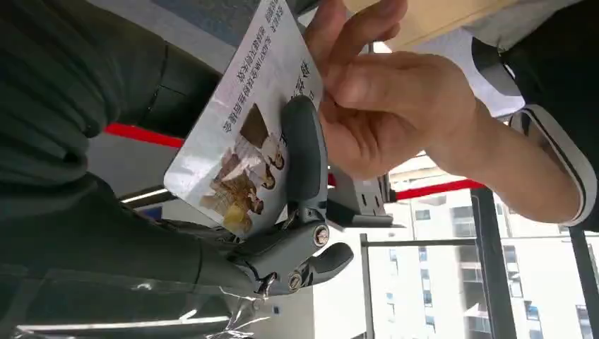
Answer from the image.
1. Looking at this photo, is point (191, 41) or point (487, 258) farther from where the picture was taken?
Looks like point (487, 258).
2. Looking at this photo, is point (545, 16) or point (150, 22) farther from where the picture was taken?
Looks like point (150, 22).
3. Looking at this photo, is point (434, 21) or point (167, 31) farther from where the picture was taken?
Looks like point (167, 31).
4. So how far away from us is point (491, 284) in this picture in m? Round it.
I'd say 2.6 m.
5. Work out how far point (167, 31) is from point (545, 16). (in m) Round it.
About 1.6 m apart.
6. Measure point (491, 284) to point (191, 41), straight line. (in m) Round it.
I get 3.0 m.
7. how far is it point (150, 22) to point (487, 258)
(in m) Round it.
Roughly 3.1 m in a straight line.
